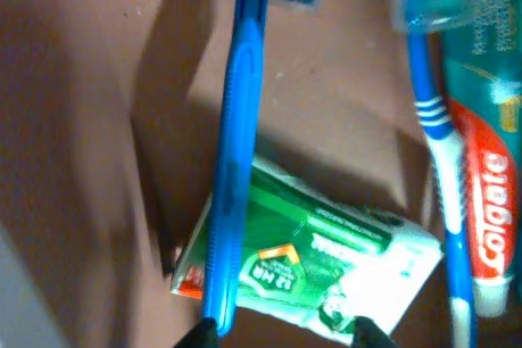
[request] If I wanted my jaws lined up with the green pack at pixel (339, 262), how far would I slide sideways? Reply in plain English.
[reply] The left/right gap between the gripper fingers and the green pack at pixel (339, 262) measures 1.8 cm to the right.
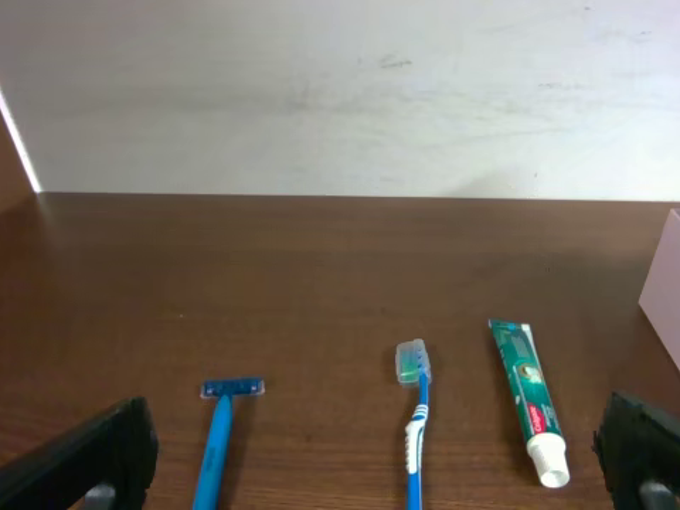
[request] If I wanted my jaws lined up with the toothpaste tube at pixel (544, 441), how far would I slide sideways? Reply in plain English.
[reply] The left/right gap between the gripper fingers and the toothpaste tube at pixel (544, 441) measures 9.5 cm to the right.
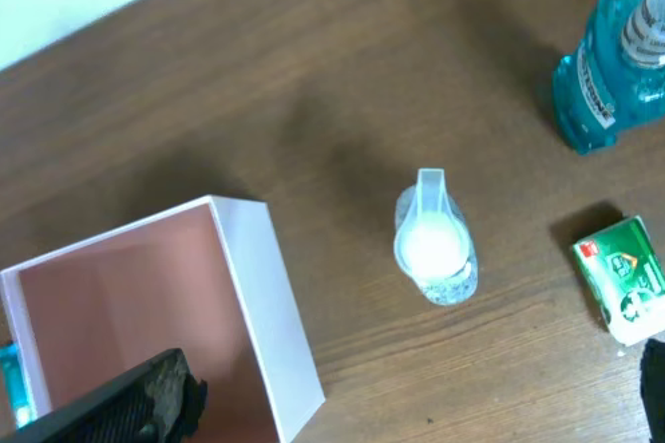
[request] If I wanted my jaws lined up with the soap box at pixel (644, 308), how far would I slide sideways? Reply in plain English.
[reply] The left/right gap between the gripper fingers and the soap box at pixel (644, 308) measures 18.5 cm to the right.
